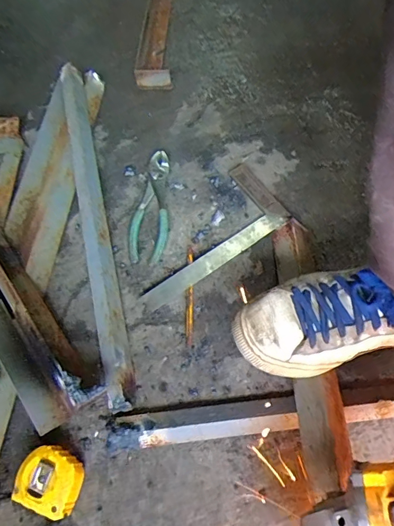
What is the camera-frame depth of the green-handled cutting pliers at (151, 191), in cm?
61.4
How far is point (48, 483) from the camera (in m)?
0.42
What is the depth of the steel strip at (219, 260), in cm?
56.9
